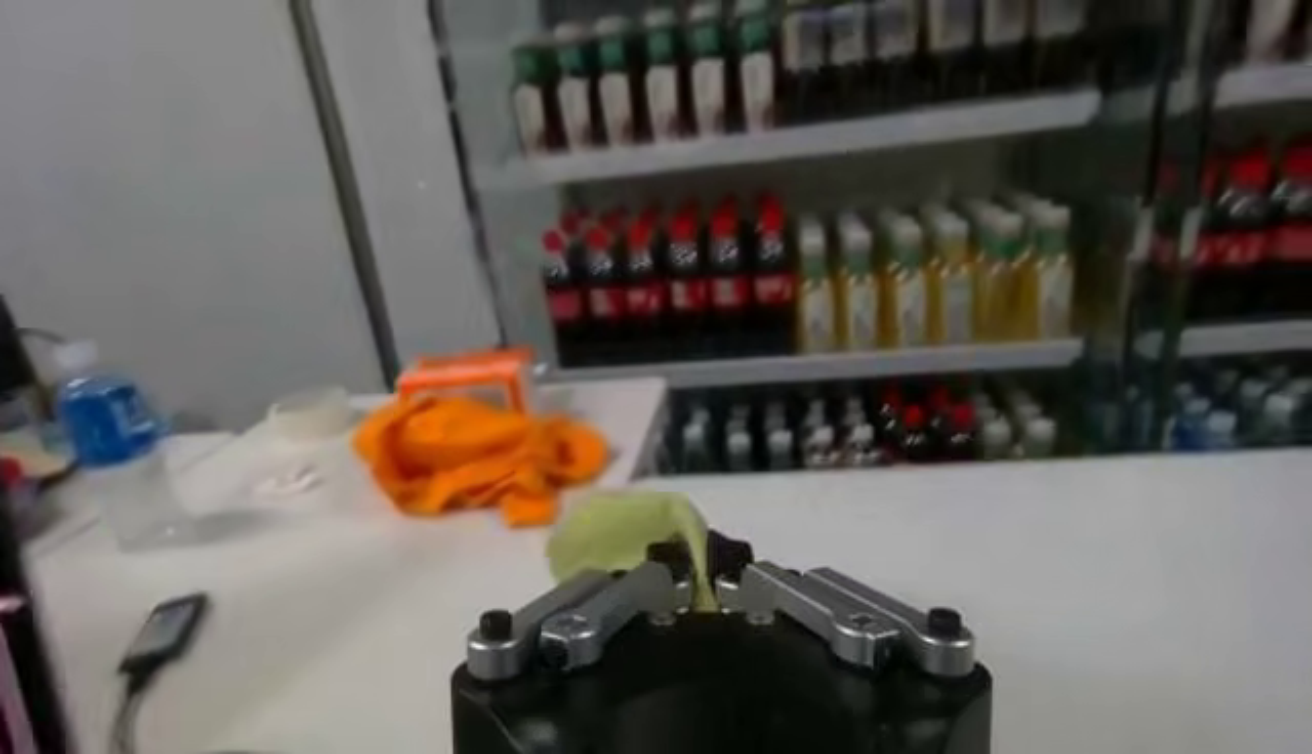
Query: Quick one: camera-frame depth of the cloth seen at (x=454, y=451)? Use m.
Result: 0.687 m.
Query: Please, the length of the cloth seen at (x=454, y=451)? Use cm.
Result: 24.8 cm.
